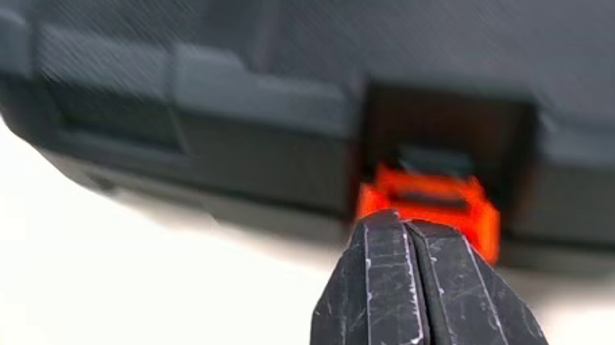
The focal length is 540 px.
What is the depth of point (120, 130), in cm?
12.5
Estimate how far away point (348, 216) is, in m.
0.134
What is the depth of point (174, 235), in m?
0.156
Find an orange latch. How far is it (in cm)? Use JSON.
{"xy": [426, 208], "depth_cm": 12.0}
